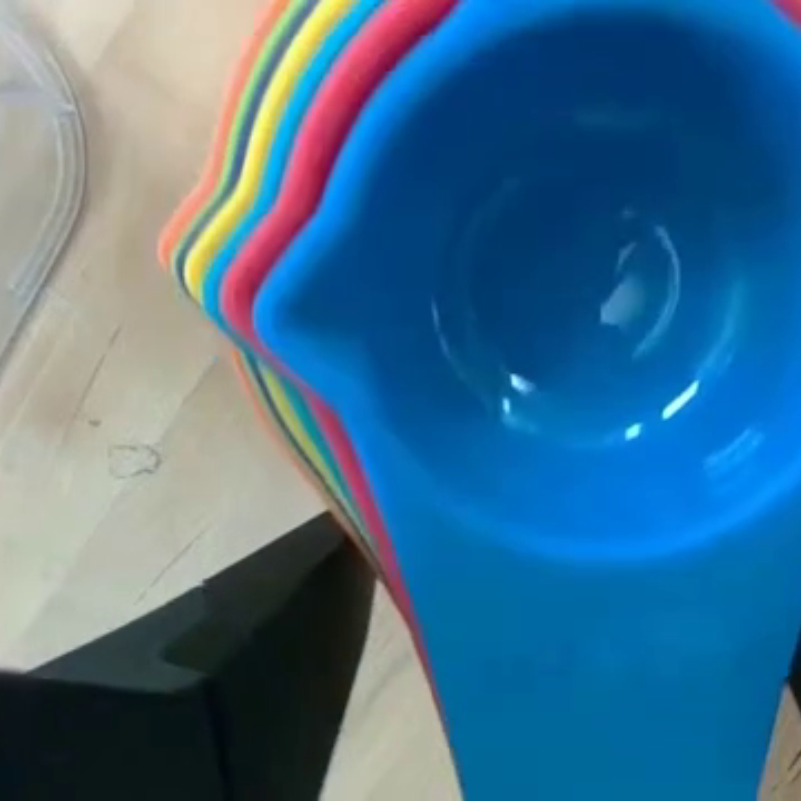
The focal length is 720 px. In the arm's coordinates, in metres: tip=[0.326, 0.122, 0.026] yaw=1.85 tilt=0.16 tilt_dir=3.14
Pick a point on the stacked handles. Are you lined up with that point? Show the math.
Stacked handles: at (615, 666)
Spot straight below the gripper: (574, 532)
Gap right in the picture ~ 0.000 m
Gap up in the picture ~ -0.003 m
Picture right, in the arm's axes = (cos(yaw), sin(yaw)) = (cos(1.85), sin(1.85)) = (-0.276, 0.961)
Picture up, in the arm's axes = (-sin(yaw), cos(yaw)) = (-0.961, -0.276)
Move = gap right * picture right + gap up * picture up = 0.000 * (-0.276, 0.961) + (-0.003) * (-0.961, -0.276) = (0.003, 0.001) m
New position = tip + move = (0.326, 0.122) + (0.003, 0.001) = (0.329, 0.123) m
Distance to move = sqrt(0.003**2 + 0.001**2) = 0.003 m
Lined up (within 0.02 m)? 0.003 < 0.02, so yes
